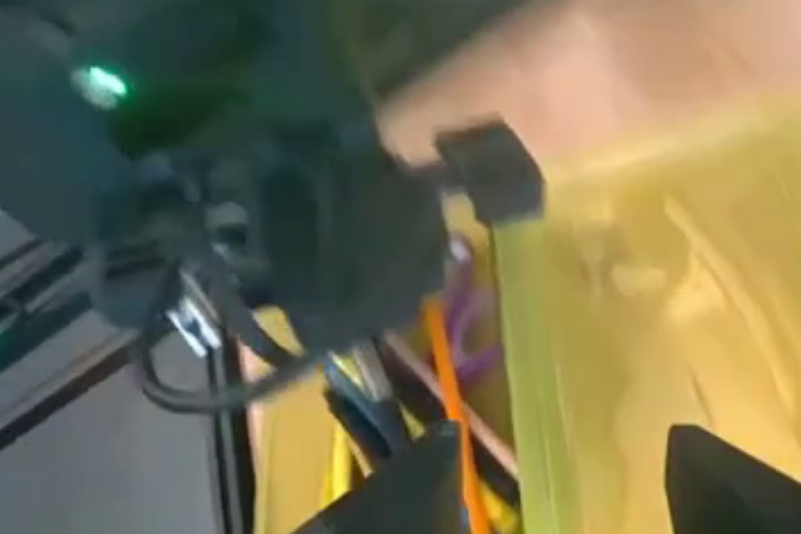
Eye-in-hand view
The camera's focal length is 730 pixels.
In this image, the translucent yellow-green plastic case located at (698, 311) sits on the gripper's right.
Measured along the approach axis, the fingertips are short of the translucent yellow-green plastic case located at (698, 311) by 7.9 in.
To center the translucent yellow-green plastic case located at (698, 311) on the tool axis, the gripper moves 2.9 in right and 1.8 in down.
